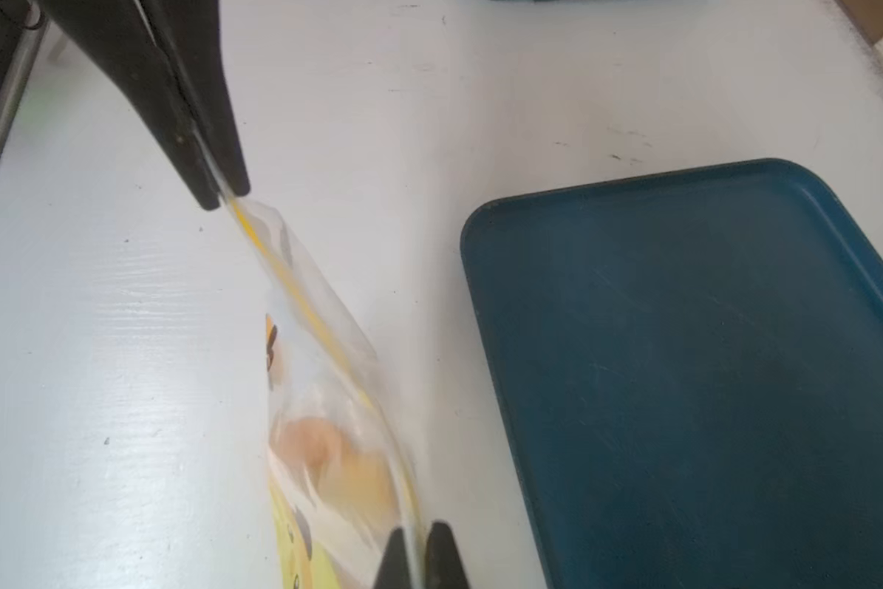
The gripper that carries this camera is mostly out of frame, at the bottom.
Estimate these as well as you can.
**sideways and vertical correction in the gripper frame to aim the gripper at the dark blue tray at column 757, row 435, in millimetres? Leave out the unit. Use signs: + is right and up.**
186, -106

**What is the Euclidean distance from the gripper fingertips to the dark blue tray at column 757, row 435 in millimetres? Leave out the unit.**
258

